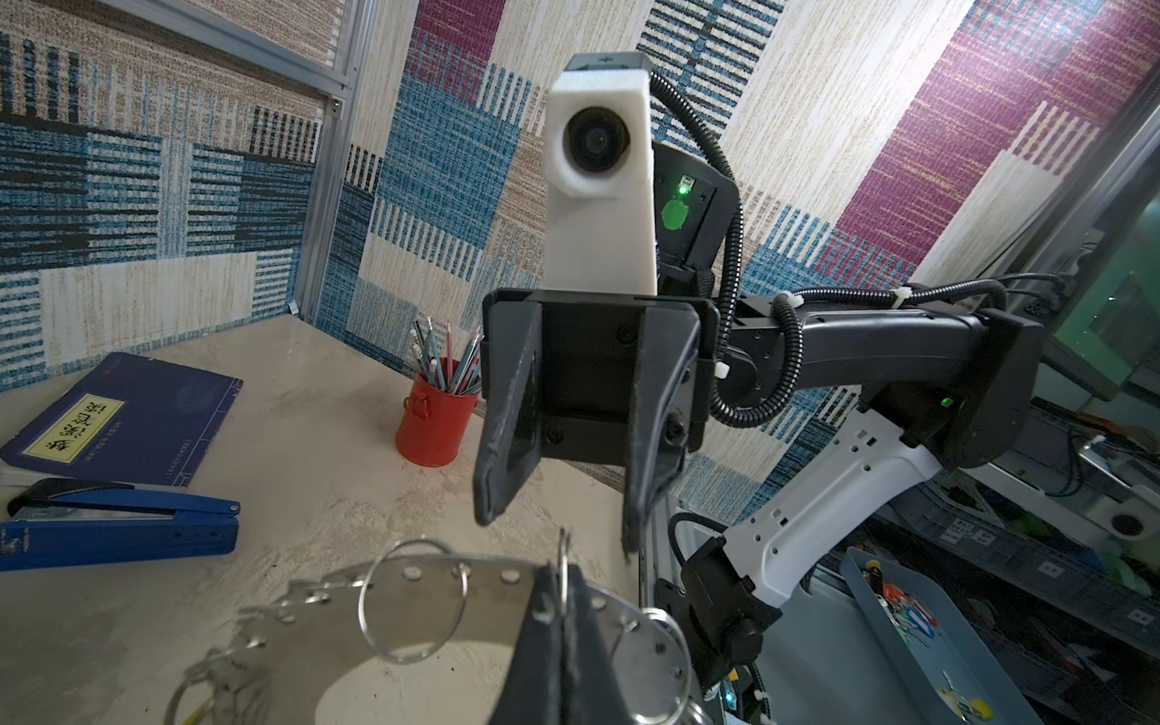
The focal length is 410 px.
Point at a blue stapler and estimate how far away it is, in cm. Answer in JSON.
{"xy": [78, 522], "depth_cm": 31.4}
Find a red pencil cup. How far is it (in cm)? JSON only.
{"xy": [437, 414], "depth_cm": 53.8}
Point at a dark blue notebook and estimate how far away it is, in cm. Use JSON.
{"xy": [130, 429], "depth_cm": 41.7}
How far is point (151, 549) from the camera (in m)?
0.34
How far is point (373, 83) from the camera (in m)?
0.66
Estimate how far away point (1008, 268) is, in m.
0.57
